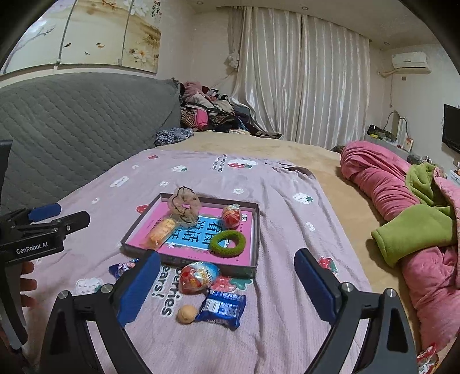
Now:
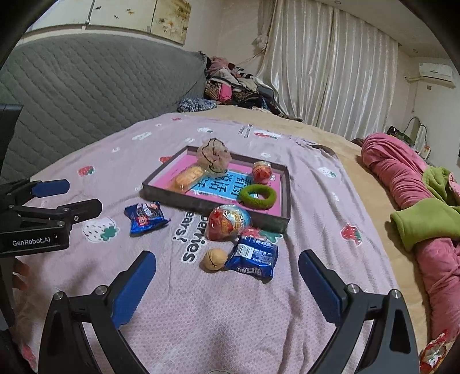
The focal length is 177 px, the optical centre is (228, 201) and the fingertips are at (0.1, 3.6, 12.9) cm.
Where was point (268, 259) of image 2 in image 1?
[233, 311]
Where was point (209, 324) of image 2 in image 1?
[186, 367]
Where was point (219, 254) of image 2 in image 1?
[189, 310]
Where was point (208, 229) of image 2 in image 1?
[181, 285]
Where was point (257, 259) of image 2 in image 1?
[223, 312]
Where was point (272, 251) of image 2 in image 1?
[238, 302]
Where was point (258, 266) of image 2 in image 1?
[224, 318]
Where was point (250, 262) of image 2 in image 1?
[217, 315]
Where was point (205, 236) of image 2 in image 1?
[179, 291]
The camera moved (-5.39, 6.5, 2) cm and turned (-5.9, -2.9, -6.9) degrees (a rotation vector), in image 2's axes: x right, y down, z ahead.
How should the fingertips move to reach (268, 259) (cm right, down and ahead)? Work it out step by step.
In image 1: (233, 311)
Lens distortion: too large to triangulate
Depth by eye ~ 23.1 cm
Right of the camera ~ 5.6 cm
Down from the camera ~ 8.0 cm
From the fingertips = (right, down, depth) - fingertips = (5.6, 8.0, 23.1) - (0.1, 3.6, 12.9) = (5.5, 4.4, 10.2) cm
Between the fingers? no
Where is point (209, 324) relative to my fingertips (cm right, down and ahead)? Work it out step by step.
In image 1: (186, 367)
Lens distortion: too large to triangulate
Depth by eye ~ 16.3 cm
Right of the camera ~ -2.1 cm
Down from the camera ~ 13.9 cm
From the fingertips = (right, down, depth) - fingertips = (-2.1, 13.9, 16.3) - (0.1, 3.6, 12.9) = (-2.2, 10.3, 3.4) cm
Between the fingers? no
